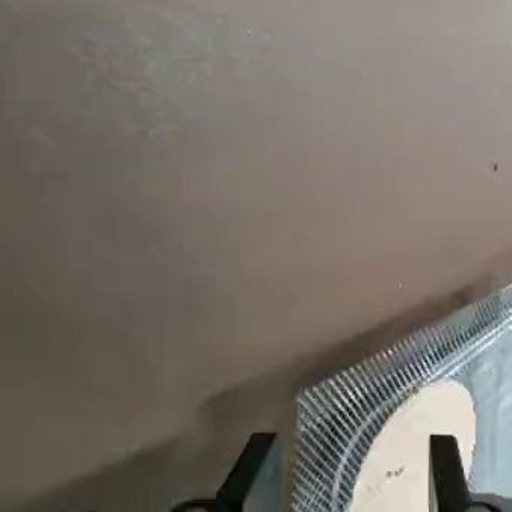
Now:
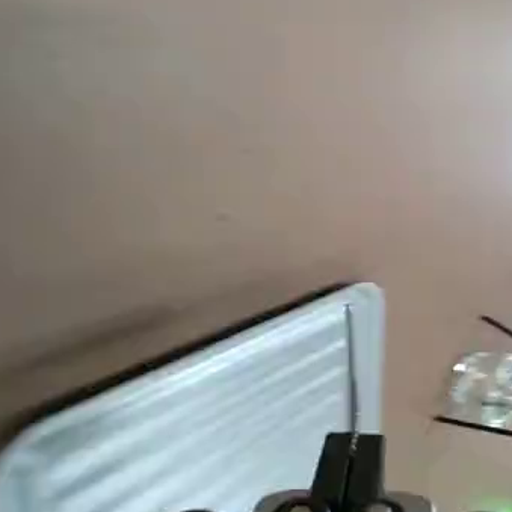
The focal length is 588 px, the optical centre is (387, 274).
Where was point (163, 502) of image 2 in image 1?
hidden
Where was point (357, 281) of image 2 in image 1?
out of view
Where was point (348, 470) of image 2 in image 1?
on the gripper
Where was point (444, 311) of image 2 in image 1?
out of view
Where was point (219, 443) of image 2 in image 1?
[506, 416]
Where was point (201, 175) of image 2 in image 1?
[486, 118]
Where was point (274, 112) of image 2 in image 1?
out of view
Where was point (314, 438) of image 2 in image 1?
out of view
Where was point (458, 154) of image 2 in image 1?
out of view
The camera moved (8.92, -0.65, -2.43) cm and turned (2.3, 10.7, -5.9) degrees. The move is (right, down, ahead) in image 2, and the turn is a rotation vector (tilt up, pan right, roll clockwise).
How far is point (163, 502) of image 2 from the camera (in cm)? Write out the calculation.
Match in image 1: hidden, so can't triangulate
Depth by eye ≈ 29.5 cm
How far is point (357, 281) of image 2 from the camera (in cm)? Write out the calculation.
Match in image 1: out of view, so can't triangulate
Depth by eye ≈ 40.8 cm
